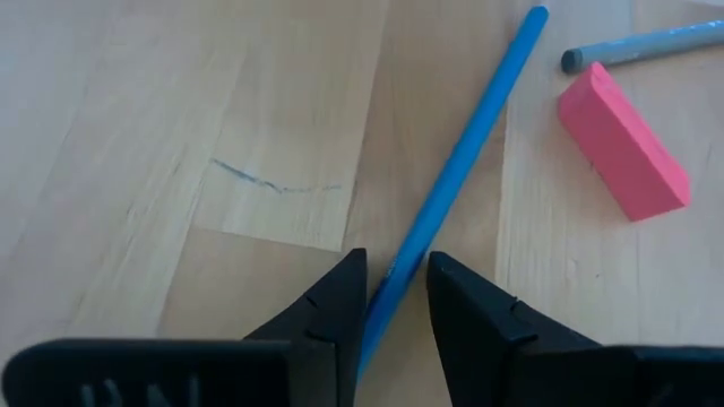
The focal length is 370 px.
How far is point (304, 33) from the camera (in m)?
0.104
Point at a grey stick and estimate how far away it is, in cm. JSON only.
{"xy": [639, 46], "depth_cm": 10.3}
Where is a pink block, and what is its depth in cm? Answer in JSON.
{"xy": [645, 176], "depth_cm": 9.4}
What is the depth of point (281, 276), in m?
0.088
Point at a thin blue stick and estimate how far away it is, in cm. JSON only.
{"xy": [441, 198], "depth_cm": 9.1}
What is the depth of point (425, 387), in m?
0.084
